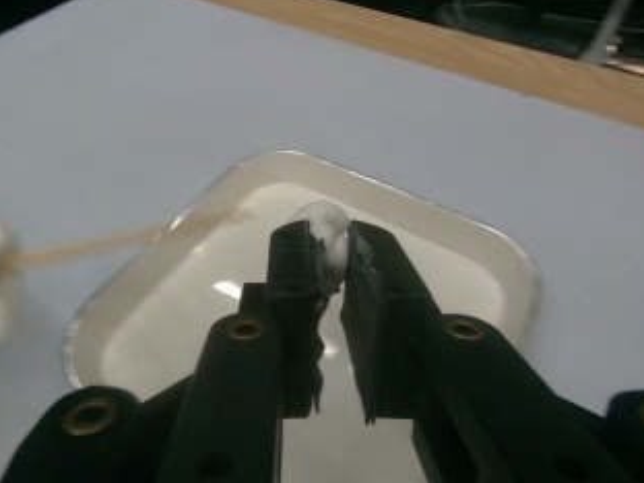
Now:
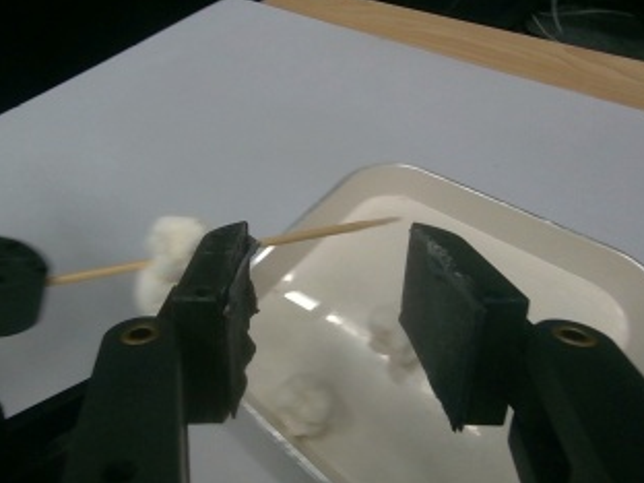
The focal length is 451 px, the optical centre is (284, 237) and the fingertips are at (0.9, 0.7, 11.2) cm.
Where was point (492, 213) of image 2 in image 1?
[378, 196]
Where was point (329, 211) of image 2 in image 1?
[216, 200]
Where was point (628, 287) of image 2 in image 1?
[501, 262]
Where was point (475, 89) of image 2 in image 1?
[368, 74]
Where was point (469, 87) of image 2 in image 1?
[362, 72]
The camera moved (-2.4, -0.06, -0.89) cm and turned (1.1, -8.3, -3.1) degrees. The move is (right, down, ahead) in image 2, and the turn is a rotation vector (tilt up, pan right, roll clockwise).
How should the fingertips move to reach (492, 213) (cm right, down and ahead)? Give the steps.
Match in image 1: (378, 196)
Lens distortion: small
With the camera's turn undone = (378, 196) rotated by (-1.1, 8.3, 3.1) degrees = (451, 210)
Shift in x = 451 - 492 = -41 px
Pixels from centre = 451 - 284 = 167 px
Depth = (focal length · move right - pixels from centre · move ahead) / shift = (451 · (-2.4) - 167 · (-0.89)) / (-41) = (-1082.4 - (-148.63)) / (-41) = -933.77 / (-41) = 22.8 cm
Right of the camera = (x - centre x) · depth / focal length = (492 - 284) · 22.8 / 451 = 10.5 cm
Down from the camera = (y - centre y) · depth / focal length = (213 - 237) · 22.8 / 451 = -1.2 cm
From the fingertips = (right, down, depth) - fingertips = (10.5, -1.2, 22.8) - (0.9, 0.7, 11.2) = (9.6, -1.9, 11.6) cm
If I closed now, would that point be between the fingertips? no
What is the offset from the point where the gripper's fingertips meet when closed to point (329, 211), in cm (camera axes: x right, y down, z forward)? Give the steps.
Match in image 1: (216, 200)
Lens distortion: small
With the camera's turn undone = (216, 200) rotated by (-1.1, 8.3, 3.1) degrees = (284, 207)
Shift in x = 284 - 329 = -45 px
Pixels from centre = 284 - 284 = 0 px
Depth = (focal length · move right - pixels from centre · move ahead) / shift = (451 · (-2.4) - 0 · (-0.89)) / (-45) = (-1082.4 - 0) / (-45) = -1082.4 / (-45) = 24.1 cm
Right of the camera = (x - centre x) · depth / focal length = (329 - 284) · 24.1 / 451 = 2.4 cm
Down from the camera = (y - centre y) · depth / focal length = (211 - 237) · 24.1 / 451 = -1.4 cm
From the fingertips = (right, down, depth) - fingertips = (2.4, -1.4, 24.1) - (0.9, 0.7, 11.2) = (1.5, -2.1, 12.9) cm
If I closed now, would that point be between the fingertips? no
